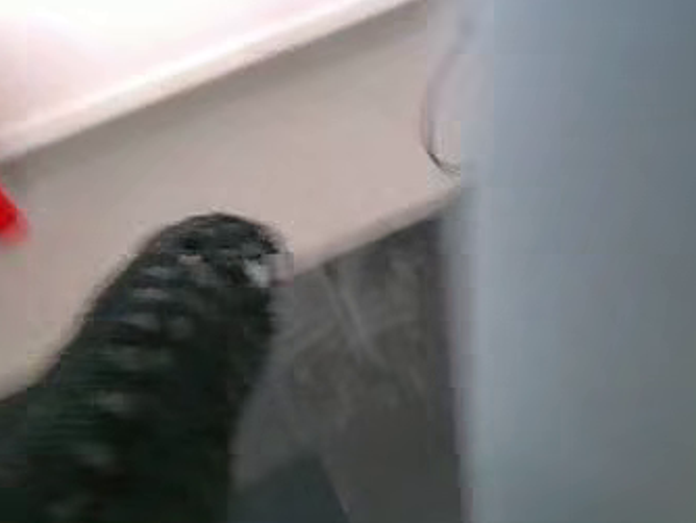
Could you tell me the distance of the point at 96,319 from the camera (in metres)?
0.081

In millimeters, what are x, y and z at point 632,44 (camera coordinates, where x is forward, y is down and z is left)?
(48, -13, -17)

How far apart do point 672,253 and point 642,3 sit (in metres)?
0.015

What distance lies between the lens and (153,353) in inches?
2.93

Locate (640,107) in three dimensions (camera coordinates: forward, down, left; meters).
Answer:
(0.049, -0.009, -0.018)

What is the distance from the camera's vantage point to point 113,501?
6.7cm

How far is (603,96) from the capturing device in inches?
2.01

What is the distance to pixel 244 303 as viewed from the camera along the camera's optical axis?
3.40 inches

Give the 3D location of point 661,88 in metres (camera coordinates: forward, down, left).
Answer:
(0.046, -0.010, -0.018)

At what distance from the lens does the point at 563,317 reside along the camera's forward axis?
0.192 ft

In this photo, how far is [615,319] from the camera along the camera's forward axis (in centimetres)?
5.3

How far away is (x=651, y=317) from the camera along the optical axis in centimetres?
5.1

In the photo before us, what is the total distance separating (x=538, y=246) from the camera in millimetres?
60
